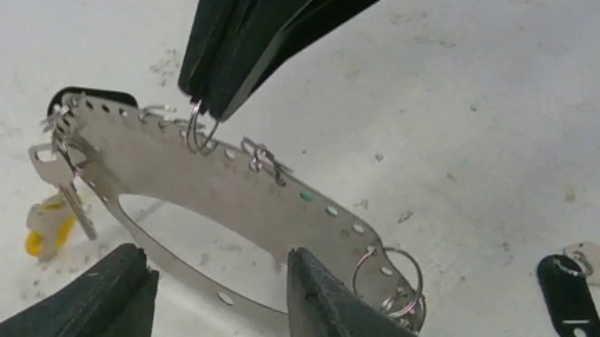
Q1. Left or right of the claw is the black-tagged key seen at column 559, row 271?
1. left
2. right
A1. 2

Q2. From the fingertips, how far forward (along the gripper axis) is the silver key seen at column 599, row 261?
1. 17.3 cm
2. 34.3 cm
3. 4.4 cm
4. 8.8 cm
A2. 4

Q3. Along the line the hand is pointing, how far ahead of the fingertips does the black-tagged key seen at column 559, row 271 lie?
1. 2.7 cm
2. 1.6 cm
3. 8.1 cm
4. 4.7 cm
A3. 3

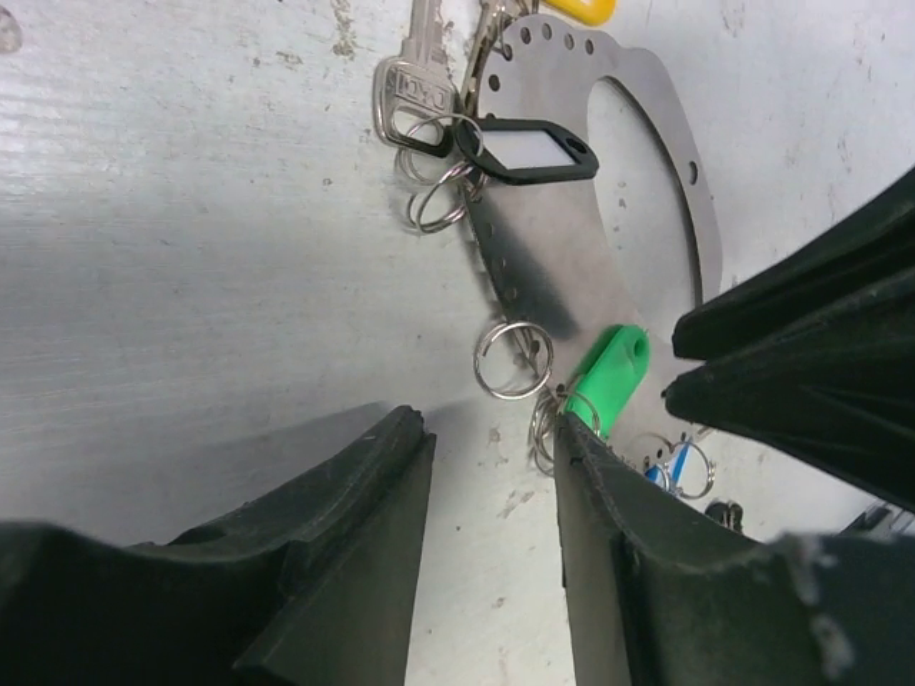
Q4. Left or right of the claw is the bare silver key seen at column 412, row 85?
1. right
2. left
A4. 2

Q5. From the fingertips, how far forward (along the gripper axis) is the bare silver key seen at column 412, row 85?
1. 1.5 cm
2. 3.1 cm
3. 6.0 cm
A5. 3

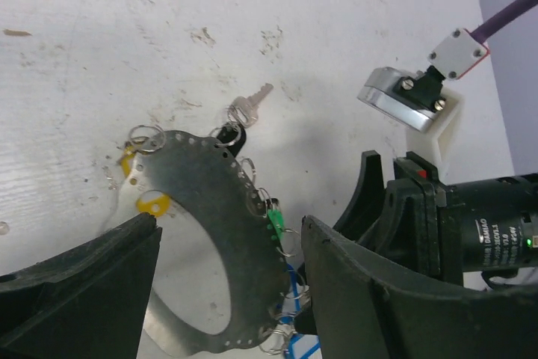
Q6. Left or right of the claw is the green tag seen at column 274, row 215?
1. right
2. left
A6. 1

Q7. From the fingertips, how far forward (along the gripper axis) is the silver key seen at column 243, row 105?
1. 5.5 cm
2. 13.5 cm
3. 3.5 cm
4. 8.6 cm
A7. 2

